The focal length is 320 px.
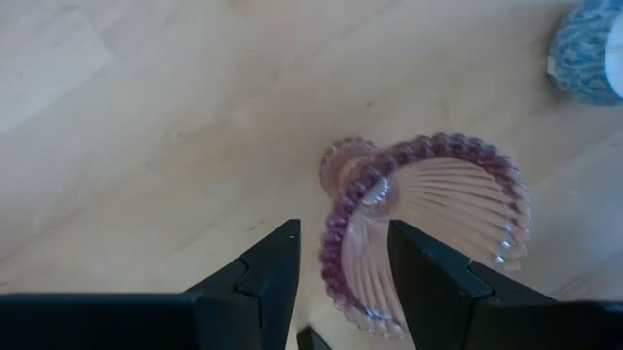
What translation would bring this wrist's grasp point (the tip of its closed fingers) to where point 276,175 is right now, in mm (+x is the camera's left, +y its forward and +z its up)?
(31, 66, 21)

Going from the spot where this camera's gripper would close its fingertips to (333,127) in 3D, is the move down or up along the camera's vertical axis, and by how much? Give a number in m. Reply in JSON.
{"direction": "up", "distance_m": 0.047}

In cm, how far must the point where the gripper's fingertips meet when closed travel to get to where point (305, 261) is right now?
9.2

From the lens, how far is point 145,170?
16.2 cm

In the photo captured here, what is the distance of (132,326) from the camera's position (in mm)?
36

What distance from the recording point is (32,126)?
14.8 cm

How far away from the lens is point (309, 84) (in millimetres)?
164

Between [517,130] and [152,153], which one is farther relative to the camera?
[517,130]

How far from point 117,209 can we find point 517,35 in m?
0.239

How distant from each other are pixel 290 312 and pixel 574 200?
0.229 meters

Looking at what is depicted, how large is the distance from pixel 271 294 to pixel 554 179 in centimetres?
22.3

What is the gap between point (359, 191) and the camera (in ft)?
0.302

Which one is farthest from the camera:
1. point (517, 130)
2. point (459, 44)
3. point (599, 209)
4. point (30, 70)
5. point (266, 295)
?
point (599, 209)

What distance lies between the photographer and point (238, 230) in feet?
0.593

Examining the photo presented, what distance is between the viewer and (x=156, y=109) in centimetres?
15.5

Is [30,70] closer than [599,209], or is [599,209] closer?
[30,70]

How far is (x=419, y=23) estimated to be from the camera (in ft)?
0.538

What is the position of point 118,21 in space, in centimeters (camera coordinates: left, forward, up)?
(8.9, 14.1, 7.1)

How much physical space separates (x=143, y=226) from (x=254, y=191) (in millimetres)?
63

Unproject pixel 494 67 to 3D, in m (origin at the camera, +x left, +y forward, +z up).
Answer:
(-0.102, 0.178, 0.063)

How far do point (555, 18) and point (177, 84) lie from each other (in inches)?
8.21

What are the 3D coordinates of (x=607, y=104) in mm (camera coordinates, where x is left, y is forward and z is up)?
(-156, 166, 39)

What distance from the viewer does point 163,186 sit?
166 mm

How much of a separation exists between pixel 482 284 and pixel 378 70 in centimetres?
13.1

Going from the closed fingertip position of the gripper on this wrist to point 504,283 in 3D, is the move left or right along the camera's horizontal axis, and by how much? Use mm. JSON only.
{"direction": "right", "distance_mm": 29}

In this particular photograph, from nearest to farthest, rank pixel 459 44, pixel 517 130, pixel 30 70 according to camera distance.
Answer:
1. pixel 30 70
2. pixel 459 44
3. pixel 517 130

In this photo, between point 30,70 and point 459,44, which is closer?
point 30,70
